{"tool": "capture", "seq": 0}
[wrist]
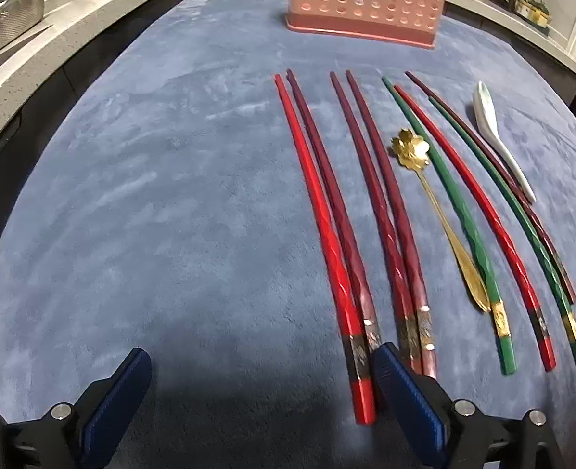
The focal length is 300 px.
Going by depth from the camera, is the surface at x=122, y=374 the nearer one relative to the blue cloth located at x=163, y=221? yes
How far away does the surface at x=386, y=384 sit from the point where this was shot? The surface at x=386, y=384 has a depth from the camera of 10 centimetres.
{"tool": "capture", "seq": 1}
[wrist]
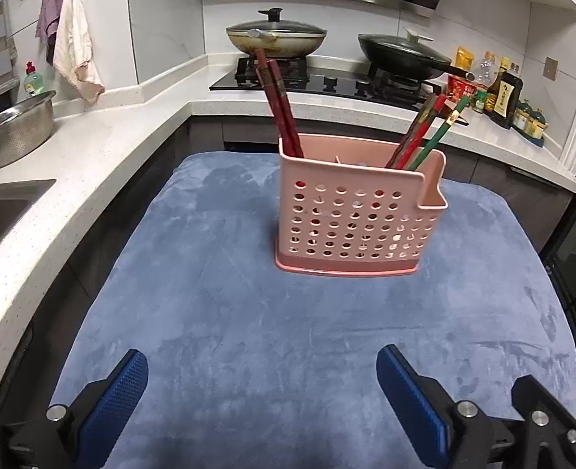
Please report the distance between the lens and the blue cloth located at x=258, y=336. The distance between the lens and the blue cloth located at x=258, y=336 is 28 centimetres.
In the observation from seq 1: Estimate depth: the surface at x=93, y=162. The camera sees the surface at x=93, y=162 at a depth of 42 centimetres.
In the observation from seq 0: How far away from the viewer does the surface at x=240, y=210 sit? The surface at x=240, y=210 is at a depth of 15 centimetres.
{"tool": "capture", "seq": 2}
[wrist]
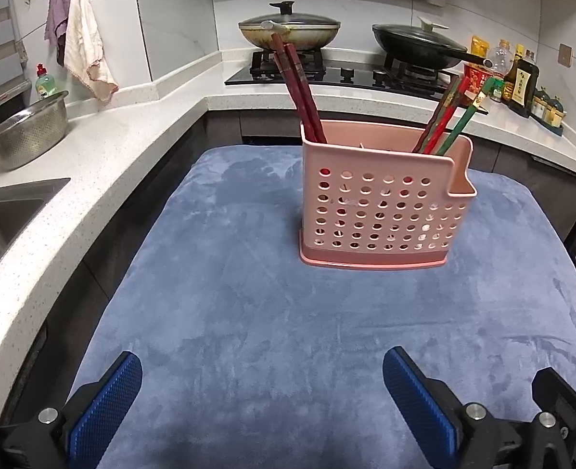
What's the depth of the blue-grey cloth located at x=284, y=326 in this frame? The blue-grey cloth located at x=284, y=326 appears at a camera distance of 28 centimetres.
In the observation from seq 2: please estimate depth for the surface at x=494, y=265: The z-distance from the camera to the surface at x=494, y=265 is 33 centimetres.
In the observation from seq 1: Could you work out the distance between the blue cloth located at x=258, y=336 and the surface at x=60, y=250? The straight-line distance between the blue cloth located at x=258, y=336 and the surface at x=60, y=250 is 27 centimetres.
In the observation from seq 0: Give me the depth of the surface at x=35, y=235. The surface at x=35, y=235 has a depth from the camera of 15 centimetres.
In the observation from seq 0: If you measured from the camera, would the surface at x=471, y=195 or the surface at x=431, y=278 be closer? In the comparison between the surface at x=471, y=195 and the surface at x=431, y=278, the closer to the camera is the surface at x=431, y=278.
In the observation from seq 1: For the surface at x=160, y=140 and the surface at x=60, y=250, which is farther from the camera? Checking the surface at x=160, y=140 against the surface at x=60, y=250, the farther from the camera turns out to be the surface at x=160, y=140.
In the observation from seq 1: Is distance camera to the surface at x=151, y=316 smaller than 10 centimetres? no
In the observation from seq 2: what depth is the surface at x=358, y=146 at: As far as I can tell, the surface at x=358, y=146 is 29 centimetres from the camera.
